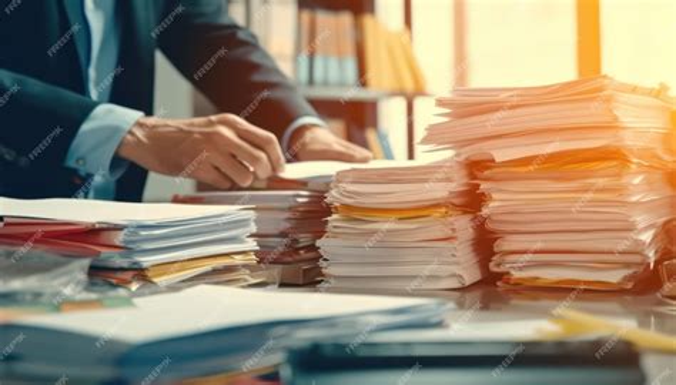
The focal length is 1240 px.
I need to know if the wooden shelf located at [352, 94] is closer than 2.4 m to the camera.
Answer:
No
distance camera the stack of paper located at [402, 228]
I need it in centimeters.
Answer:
186.0
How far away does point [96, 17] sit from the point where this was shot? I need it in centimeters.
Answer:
263.6
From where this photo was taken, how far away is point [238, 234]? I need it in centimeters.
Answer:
188.8
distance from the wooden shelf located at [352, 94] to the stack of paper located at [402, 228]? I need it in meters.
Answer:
2.325
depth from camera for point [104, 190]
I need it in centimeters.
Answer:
265.0
